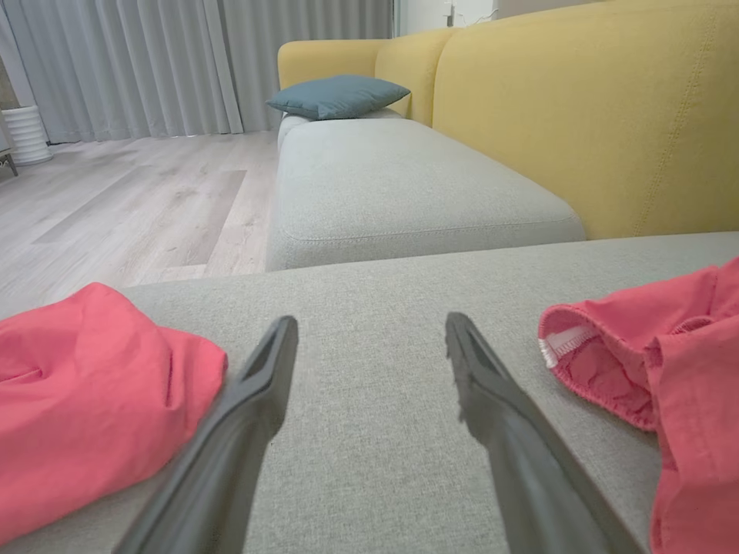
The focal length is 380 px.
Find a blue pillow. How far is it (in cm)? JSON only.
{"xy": [336, 94], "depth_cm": 155.9}
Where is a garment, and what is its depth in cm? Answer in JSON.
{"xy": [723, 362], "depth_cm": 17.7}
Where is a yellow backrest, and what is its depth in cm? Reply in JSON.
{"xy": [631, 115], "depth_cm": 59.7}
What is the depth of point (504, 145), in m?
0.99
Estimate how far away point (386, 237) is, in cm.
60.3
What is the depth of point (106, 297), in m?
0.28
